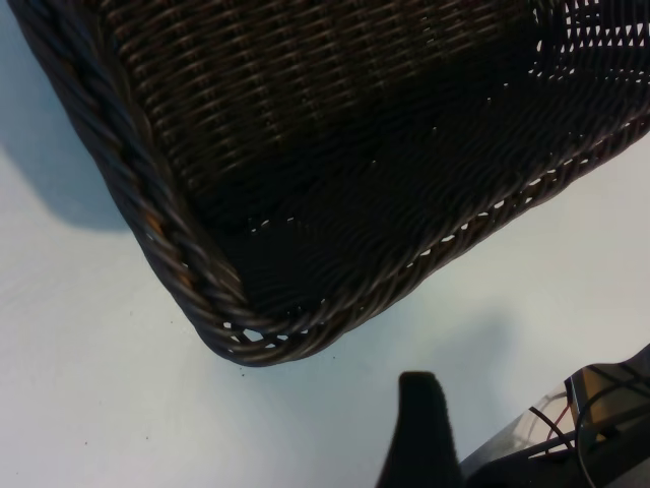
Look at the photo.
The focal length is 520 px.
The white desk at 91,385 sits 200 millimetres from the camera.
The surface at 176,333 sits 213 millimetres from the camera.
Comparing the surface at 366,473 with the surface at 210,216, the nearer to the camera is the surface at 210,216.
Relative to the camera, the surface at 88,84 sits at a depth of 132 millimetres.
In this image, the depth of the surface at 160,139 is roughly 188 millimetres.
